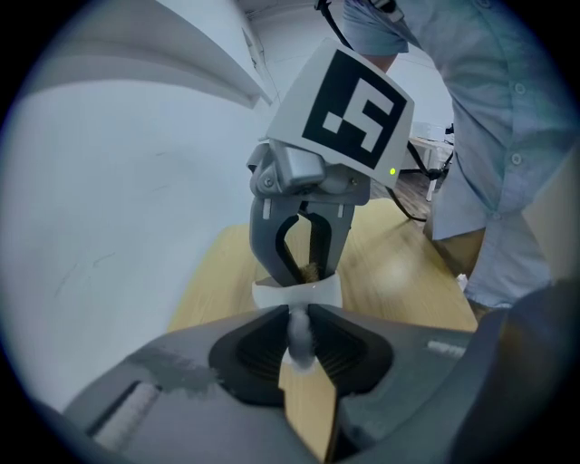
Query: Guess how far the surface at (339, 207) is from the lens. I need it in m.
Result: Somewhere near 0.128 metres.
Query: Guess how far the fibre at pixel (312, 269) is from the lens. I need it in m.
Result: Somewhere near 0.140 metres.
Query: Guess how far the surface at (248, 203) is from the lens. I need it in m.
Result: Somewhere near 0.779 metres.
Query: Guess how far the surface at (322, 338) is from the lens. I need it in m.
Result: Somewhere near 0.064 metres.
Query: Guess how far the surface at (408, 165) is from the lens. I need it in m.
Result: Somewhere near 2.372 metres.
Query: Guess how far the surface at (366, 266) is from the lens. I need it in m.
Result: Somewhere near 0.233 metres.
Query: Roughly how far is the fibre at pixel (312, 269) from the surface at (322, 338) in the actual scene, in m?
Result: Close to 0.079 metres.
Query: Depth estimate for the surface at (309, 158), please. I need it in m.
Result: 0.084 metres or so.
